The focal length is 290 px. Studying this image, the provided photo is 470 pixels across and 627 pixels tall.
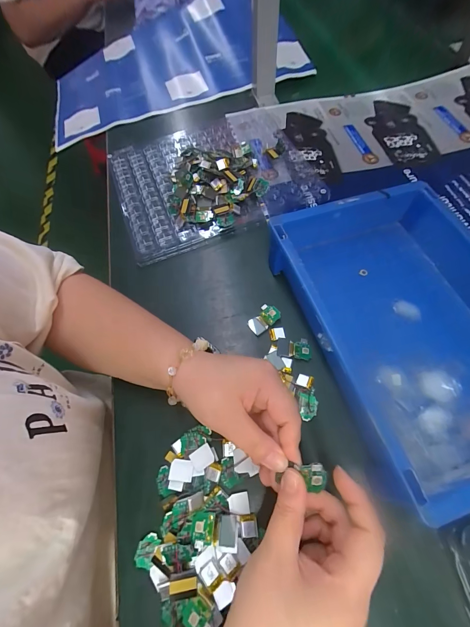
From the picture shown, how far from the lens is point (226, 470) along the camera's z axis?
274 millimetres

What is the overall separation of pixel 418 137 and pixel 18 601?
734 mm

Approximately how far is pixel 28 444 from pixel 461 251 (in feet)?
1.519

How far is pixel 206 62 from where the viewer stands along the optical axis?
2.078ft

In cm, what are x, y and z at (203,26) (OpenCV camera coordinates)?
(-7.5, -69.4, 69.0)

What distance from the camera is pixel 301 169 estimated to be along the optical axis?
18.08 inches

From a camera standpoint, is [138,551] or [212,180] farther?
[212,180]

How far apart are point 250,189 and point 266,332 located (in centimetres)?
22.7

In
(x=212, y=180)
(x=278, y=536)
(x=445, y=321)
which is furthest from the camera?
(x=212, y=180)

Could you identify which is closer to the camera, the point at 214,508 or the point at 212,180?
the point at 214,508

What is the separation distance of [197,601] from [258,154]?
22.25 inches

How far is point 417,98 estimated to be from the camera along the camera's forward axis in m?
0.567

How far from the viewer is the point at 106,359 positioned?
0.939 feet

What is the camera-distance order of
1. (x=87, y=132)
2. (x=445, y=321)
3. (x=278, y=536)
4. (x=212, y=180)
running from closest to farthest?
(x=278, y=536)
(x=445, y=321)
(x=212, y=180)
(x=87, y=132)

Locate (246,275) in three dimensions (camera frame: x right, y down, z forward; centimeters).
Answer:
(1.5, -4.9, 37.3)

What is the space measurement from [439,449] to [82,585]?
0.309m

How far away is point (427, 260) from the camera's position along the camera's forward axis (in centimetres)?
36.9

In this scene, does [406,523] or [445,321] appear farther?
[445,321]

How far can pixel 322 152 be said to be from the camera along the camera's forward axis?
1.573 feet

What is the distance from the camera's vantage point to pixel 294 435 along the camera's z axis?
0.215m

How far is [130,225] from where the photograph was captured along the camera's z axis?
0.428 m

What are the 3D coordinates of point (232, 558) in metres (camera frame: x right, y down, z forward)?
(-0.002, 0.202, 0.236)

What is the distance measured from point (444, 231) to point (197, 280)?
0.313 metres
